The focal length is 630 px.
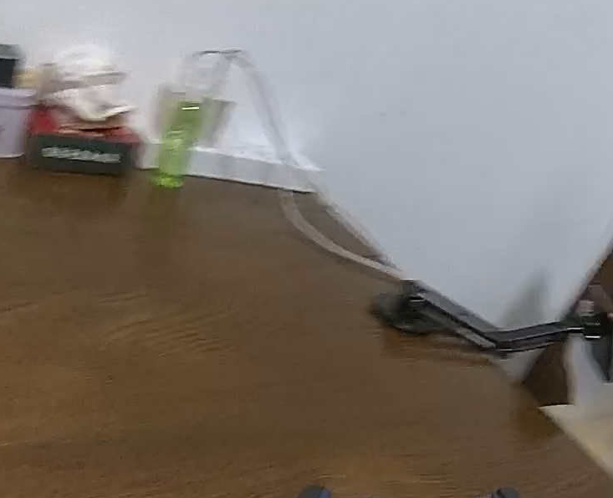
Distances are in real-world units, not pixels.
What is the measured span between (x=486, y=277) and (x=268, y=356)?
0.75m

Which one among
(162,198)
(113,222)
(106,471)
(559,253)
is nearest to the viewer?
(106,471)

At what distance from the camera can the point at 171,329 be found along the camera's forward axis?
0.40 m

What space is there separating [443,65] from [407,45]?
6.7 centimetres

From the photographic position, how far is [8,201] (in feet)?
1.56

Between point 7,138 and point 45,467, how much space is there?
1.264 feet

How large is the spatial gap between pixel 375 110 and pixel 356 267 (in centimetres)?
29.0

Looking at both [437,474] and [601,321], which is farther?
[601,321]

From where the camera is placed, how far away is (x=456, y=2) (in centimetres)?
76.9

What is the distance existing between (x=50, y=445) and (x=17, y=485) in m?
0.03

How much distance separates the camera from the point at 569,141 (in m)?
1.00

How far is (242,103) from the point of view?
705mm

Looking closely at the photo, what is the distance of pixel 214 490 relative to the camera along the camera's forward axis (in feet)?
0.93

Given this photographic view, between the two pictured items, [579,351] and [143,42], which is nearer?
[143,42]

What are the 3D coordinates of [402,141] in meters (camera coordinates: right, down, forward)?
(0.128, -0.149, 0.850)

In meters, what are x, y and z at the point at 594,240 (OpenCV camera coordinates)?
(0.575, -0.030, 1.174)

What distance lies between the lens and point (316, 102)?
0.76 metres

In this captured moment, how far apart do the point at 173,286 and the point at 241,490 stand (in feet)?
0.63

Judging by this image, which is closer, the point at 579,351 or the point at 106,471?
the point at 106,471

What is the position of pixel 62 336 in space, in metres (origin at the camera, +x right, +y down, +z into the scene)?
(-0.146, 0.046, 0.351)

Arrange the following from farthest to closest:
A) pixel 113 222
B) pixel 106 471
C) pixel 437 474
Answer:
1. pixel 113 222
2. pixel 437 474
3. pixel 106 471

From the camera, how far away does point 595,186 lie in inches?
42.90

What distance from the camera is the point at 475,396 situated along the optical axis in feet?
1.49
